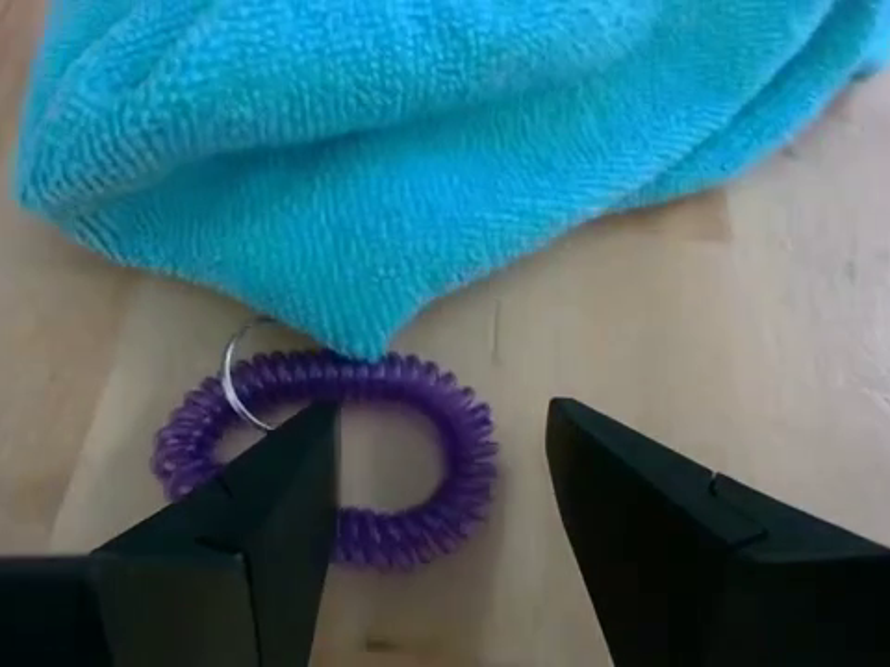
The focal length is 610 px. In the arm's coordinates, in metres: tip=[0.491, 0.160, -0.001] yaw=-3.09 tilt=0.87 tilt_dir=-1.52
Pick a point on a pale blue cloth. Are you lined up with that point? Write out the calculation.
Pale blue cloth: at (312, 154)
Going straight down, the gripper lands at: (456, 431)
Error right in the picture ≈ -0.026 m
Error up in the picture ≈ 0.040 m
Picture right, in the arm's axes = (cos(yaw), sin(yaw)) = (cos(-3.09), sin(-3.09)) = (-0.999, -0.052)
Picture up, in the arm's axes = (-sin(yaw), cos(yaw)) = (0.052, -0.999)
Move = error right × picture right + error up × picture up = -0.026 × (-0.999, -0.052) + 0.040 × (0.052, -0.999) = (0.028, -0.039) m
Goal = tip + move = (0.491, 0.160) + (0.028, -0.039) = (0.519, 0.121) m
Length of the move = √(0.028² + (-0.039)²) = 0.048 m
Lined up (within 0.02 m)? 0.048 ≥ 0.02, so no
